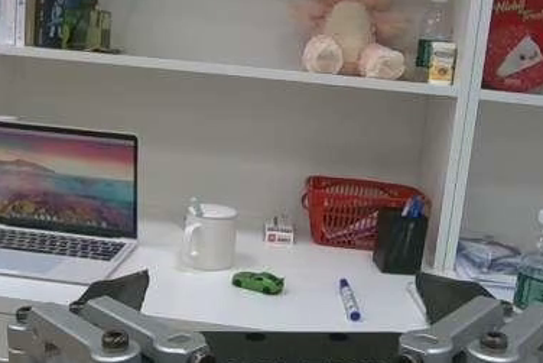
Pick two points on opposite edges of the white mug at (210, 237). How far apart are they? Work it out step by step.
True size ≈ 8.8 cm
Edge pixels: (183, 235), (235, 239)
Apparent size = √((235 − 183)² + (239 − 235)²) = 52 px
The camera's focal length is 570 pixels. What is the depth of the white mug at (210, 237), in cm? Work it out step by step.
Depth = focal length × true size ÷ apparent size = 570 × 8.8 ÷ 52 = 96.5 cm
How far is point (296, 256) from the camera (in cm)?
107.3
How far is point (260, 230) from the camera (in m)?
1.231
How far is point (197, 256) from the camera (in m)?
0.952
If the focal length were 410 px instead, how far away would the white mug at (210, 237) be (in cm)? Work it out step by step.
Depth = focal length × true size ÷ apparent size = 410 × 8.8 ÷ 52 = 69.4 cm
